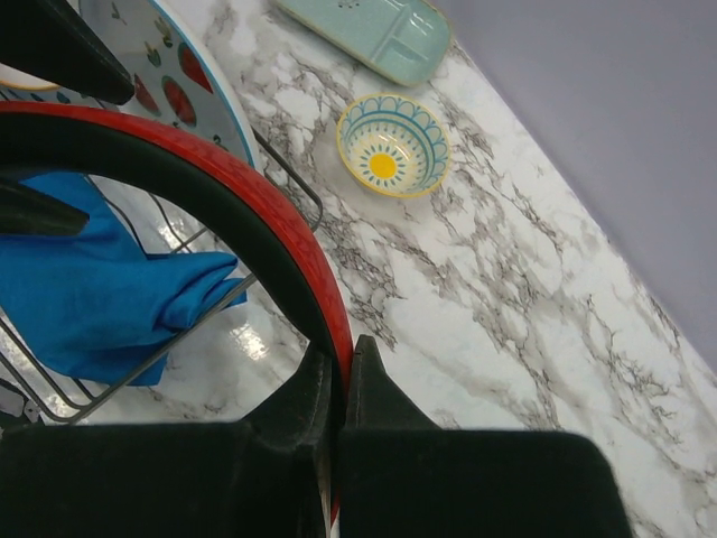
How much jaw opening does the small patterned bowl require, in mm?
118 millimetres

